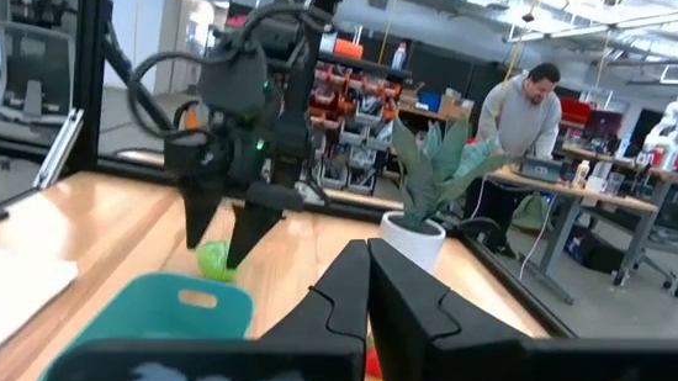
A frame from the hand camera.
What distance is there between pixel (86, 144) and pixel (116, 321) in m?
It's about 0.53 m.
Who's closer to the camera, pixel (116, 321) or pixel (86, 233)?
Pixel (116, 321) is nearer.
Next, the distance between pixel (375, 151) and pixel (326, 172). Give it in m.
The distance is about 0.33 m.
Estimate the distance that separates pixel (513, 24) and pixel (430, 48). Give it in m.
1.09 m or so.
